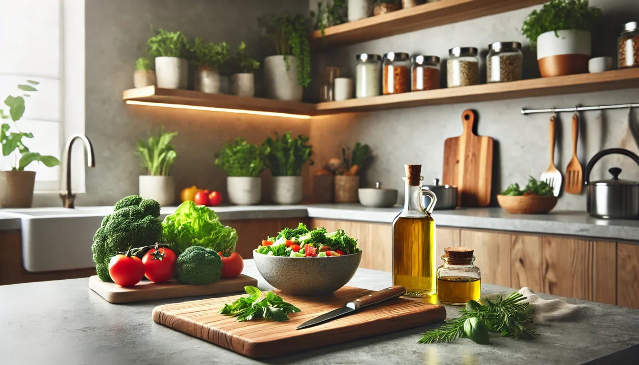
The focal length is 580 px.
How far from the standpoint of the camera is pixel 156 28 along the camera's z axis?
356 cm

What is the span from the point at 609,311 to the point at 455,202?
1.95 meters

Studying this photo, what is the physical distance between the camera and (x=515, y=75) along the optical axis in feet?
9.75

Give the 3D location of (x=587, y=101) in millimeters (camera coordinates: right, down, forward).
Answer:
(1351, -411, 2941)

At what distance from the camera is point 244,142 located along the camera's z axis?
3576 mm

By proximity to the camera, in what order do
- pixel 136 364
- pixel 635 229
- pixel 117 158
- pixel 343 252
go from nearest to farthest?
1. pixel 136 364
2. pixel 343 252
3. pixel 635 229
4. pixel 117 158

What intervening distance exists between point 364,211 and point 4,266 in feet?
5.56

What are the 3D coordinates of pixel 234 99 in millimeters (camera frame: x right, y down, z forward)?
(-516, -508, 3561)

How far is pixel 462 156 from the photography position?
338cm

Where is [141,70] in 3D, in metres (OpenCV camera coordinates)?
(-1.02, -0.64, 3.33)

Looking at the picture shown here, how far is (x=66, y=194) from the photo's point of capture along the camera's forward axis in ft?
10.1

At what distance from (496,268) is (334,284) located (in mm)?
1578

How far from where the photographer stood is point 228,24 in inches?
153

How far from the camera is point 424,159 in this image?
3625 millimetres

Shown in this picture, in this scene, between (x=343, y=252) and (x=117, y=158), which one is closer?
(x=343, y=252)

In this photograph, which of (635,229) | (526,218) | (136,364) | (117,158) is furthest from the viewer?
(117,158)

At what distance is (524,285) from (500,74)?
112 cm

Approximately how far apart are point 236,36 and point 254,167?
974 mm

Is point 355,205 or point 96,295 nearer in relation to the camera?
point 96,295

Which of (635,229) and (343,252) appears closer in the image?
(343,252)

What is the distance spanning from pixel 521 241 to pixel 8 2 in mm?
2928

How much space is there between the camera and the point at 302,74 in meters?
3.87

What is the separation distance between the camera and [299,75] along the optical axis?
12.7ft
